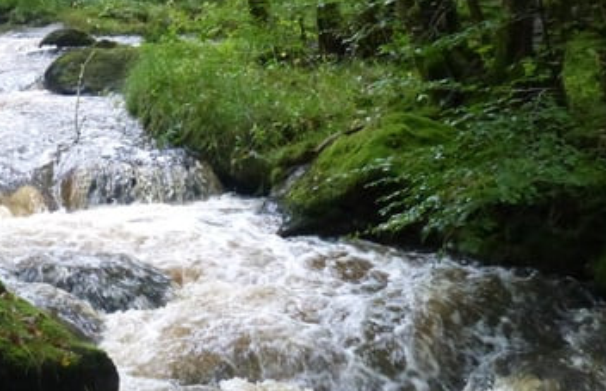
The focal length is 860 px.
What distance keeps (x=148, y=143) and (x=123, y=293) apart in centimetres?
456

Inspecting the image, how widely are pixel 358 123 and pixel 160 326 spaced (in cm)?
435

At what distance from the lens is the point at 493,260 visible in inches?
342

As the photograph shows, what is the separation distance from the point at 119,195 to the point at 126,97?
3088mm

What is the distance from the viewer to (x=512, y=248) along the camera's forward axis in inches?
339

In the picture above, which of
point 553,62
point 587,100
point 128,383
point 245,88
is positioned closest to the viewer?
point 128,383

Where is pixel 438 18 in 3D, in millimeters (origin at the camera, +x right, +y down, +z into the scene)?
(1147, -1538, 7633)

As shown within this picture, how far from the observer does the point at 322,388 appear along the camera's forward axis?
6.48m

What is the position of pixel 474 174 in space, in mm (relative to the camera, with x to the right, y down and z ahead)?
(1340, -170, 7124)

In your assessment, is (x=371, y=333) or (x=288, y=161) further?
(x=288, y=161)

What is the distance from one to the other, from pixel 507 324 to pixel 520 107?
1932 mm

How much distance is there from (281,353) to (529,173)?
7.72ft

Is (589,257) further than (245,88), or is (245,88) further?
(245,88)

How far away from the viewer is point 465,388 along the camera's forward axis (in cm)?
670

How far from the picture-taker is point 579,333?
7358 millimetres

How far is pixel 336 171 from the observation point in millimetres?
9649

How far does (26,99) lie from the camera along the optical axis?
13.7 meters

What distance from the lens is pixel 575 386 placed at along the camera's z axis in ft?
21.8

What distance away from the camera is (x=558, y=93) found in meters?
8.16

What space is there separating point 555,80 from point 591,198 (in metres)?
1.12

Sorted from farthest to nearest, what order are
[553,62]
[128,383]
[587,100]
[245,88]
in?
[245,88] > [587,100] > [553,62] > [128,383]

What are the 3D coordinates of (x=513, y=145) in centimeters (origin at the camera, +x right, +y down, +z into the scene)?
(164, -40, 709)

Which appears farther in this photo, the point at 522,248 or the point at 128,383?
the point at 522,248
